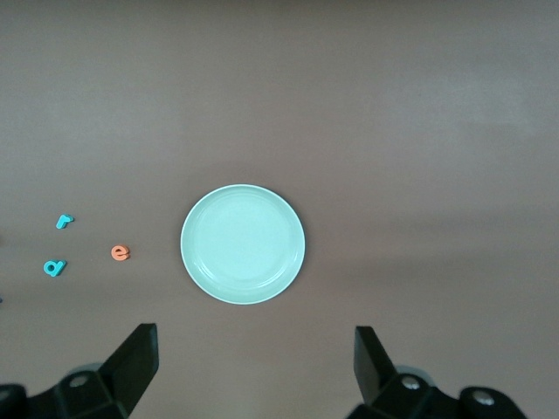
Query: Do you know how wide the blue plate at pixel [243, 236] is (centimetres)? Just the number.
Result: 19.7
